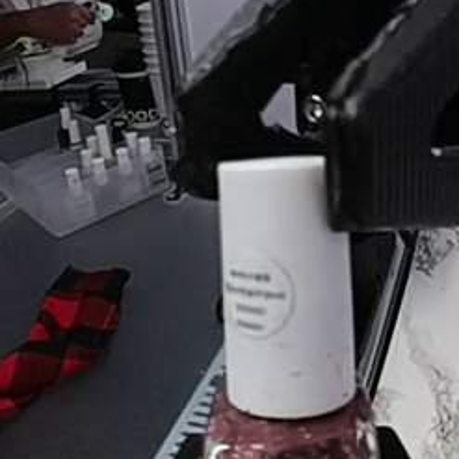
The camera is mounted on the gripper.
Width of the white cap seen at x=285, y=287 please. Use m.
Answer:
0.015 m, roughly.
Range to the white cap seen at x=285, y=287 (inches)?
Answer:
I'd estimate 2.7 in.
